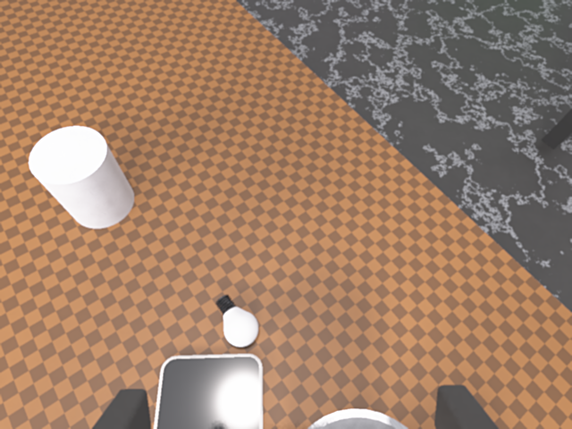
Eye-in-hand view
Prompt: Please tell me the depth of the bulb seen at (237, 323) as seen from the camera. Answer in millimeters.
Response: 260 millimeters

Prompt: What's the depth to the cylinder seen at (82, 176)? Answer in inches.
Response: 10.3 inches

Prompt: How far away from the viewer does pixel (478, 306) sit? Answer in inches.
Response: 11.9 inches

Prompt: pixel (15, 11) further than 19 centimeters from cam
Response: yes

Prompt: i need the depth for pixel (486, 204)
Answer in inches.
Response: 43.0 inches

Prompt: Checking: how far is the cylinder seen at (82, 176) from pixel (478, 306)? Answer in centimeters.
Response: 31.9 centimeters

